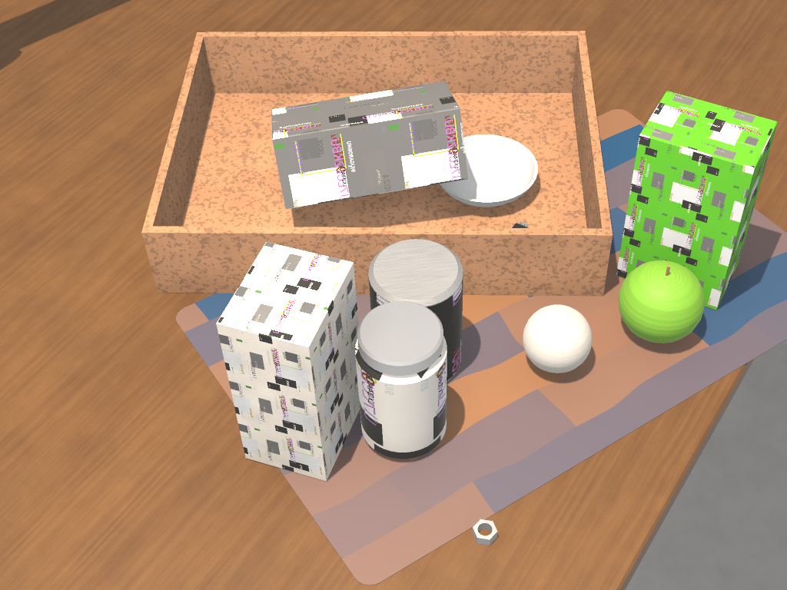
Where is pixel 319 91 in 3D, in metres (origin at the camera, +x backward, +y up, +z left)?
(-1.205, 0.218, 0.080)

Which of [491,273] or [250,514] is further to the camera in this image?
[491,273]

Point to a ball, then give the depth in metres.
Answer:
(557,339), 0.898 metres

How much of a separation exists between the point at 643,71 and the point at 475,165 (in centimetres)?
24.9

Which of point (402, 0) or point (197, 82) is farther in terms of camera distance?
point (402, 0)

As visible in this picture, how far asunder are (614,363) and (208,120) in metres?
0.509

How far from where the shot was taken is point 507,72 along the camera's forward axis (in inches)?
46.33

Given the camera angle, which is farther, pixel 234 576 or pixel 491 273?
pixel 491 273

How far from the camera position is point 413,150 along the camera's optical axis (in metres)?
0.999

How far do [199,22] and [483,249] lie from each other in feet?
1.780

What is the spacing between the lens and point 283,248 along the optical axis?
0.818m

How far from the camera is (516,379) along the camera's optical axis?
935 mm

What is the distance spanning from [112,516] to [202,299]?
22.9cm

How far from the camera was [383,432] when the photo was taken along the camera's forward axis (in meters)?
0.857

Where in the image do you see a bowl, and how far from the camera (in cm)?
(493, 171), 110.4 cm

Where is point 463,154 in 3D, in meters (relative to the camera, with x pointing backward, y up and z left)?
(-1.006, 0.126, -0.062)

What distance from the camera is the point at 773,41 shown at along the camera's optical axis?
4.108ft

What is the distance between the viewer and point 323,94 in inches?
47.39

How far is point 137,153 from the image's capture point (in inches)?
45.35
